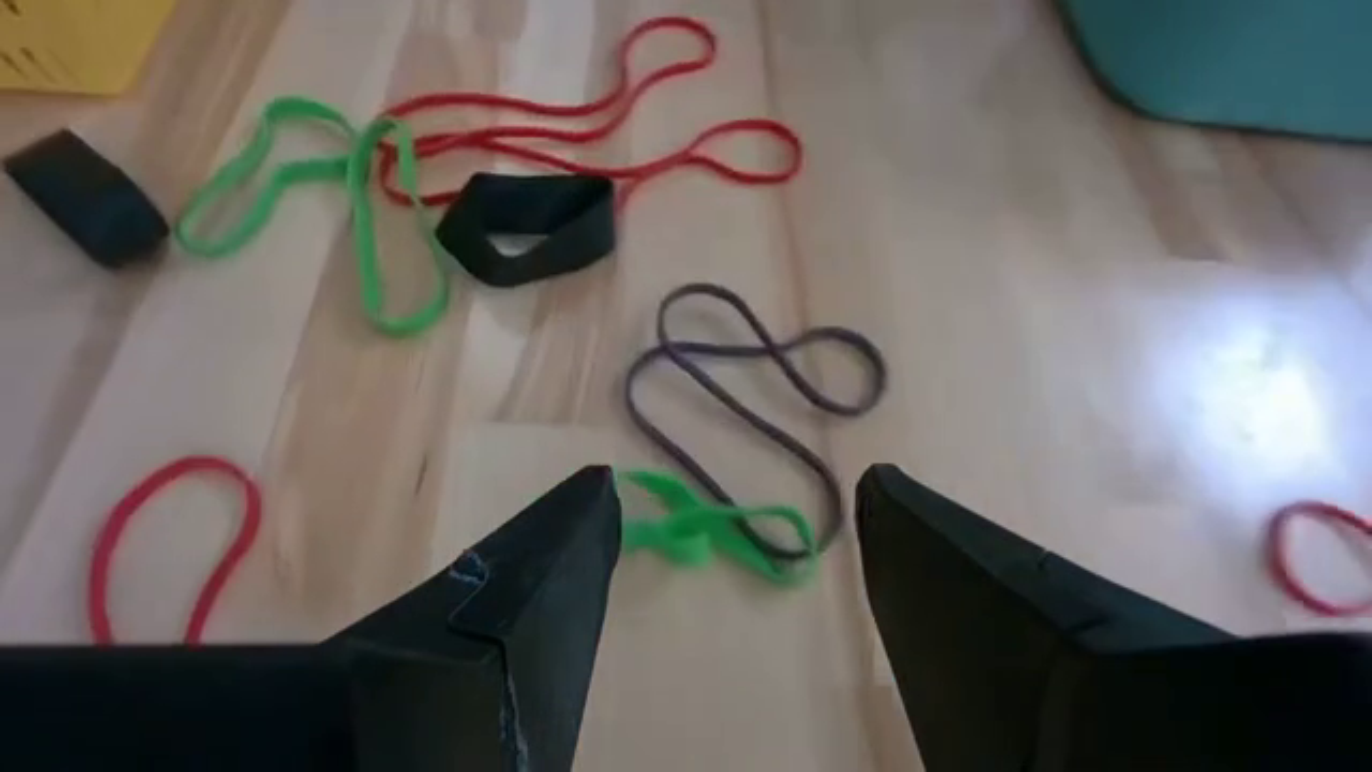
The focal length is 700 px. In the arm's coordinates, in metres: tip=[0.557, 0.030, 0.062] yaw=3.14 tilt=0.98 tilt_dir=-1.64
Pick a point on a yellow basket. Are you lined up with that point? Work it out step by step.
Yellow basket: pixel (73, 41)
Where the gripper would land if it went straight down: (697, 621)
Gap right in the image ≈ -0.188 m
Gap up in the image ≈ 0.151 m
Image right, in the arm's axes = (cos(yaw), sin(yaw)) = (cos(3.14), sin(3.14)) = (-1.000, 0.002)
Image up, in the arm's axes = (-sin(yaw), cos(yaw)) = (-0.002, -1.000)
Move = gap right × image right + gap up × image up = -0.188 × (-1.000, 0.002) + 0.151 × (-0.002, -1.000) = (0.188, -0.151) m
New position = tip + move = (0.557, 0.030) + (0.188, -0.151) = (0.745, -0.121) m
Length of the move = √(0.188² + (-0.151)²) = 0.241 m
Lined up (within 0.02 m)? 0.241 ≥ 0.02, so no
